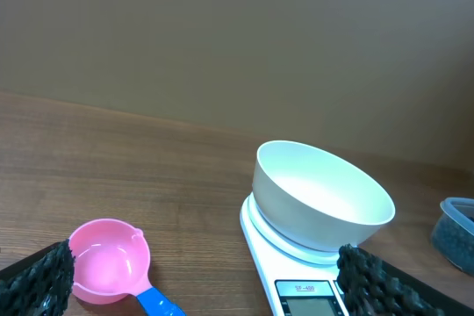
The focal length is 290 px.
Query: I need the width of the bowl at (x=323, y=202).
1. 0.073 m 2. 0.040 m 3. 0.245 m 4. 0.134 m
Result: 4
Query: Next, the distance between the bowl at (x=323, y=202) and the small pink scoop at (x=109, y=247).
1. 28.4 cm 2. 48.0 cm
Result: 1
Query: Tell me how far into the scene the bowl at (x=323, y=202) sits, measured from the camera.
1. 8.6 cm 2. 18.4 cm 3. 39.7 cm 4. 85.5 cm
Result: 3
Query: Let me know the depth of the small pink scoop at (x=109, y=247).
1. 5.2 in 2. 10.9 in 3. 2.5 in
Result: 2
